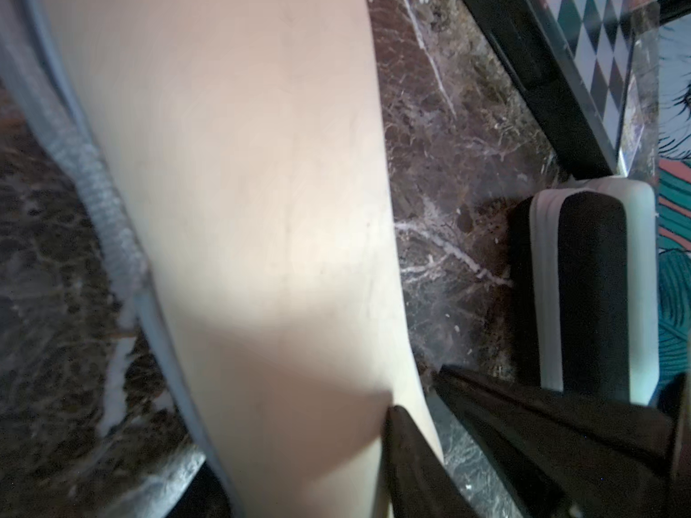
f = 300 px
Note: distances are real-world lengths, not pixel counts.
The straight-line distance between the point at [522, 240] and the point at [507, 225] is 1.5 cm.
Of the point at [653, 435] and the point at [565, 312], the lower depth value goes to the point at [653, 435].
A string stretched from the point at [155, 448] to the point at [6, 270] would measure 6.3 cm.
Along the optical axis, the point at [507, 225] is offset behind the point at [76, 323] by 14.8 cm.
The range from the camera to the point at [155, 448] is 8.9 cm.
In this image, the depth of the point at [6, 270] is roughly 6.7 cm.
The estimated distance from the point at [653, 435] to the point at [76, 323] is 19.2 cm.
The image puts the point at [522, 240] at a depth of 21.5 cm.
